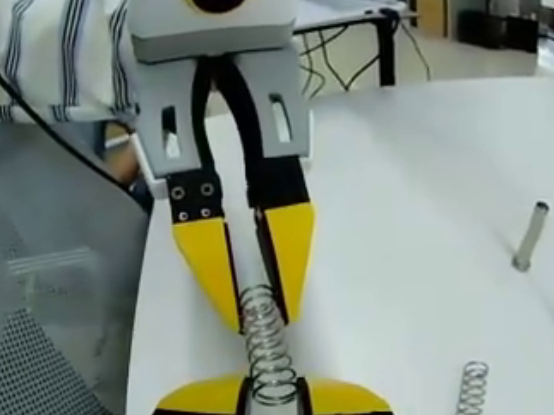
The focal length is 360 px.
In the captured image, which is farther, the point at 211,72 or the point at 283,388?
the point at 211,72

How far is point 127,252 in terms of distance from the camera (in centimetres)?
31.8

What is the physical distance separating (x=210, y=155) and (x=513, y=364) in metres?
0.217

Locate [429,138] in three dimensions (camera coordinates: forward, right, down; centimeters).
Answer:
(42.5, 19.3, -8.9)

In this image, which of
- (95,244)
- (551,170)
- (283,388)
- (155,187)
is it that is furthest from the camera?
(551,170)

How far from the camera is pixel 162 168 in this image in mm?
146

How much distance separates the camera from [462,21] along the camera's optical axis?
391.7 cm

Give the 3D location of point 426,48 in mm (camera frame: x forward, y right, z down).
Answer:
(3836, 1803, -1922)

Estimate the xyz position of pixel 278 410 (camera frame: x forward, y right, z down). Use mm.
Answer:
(185, 2, 116)

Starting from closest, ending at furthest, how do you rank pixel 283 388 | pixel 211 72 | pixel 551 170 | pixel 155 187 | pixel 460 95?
pixel 283 388 → pixel 155 187 → pixel 211 72 → pixel 551 170 → pixel 460 95

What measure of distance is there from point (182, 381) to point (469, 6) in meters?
5.255

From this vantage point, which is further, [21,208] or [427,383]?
[21,208]

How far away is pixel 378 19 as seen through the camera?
467 mm

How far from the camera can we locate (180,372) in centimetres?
21.2

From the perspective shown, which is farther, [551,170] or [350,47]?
[350,47]

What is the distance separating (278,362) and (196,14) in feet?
0.460

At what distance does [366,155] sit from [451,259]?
0.593 feet

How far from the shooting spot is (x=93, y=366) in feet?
0.750

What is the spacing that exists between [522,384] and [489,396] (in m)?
0.025

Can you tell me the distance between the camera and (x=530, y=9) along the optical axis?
3489 millimetres

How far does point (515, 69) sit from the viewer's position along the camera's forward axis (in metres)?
3.095

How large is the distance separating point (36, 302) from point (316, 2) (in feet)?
2.057

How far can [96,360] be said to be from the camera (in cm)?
23.4
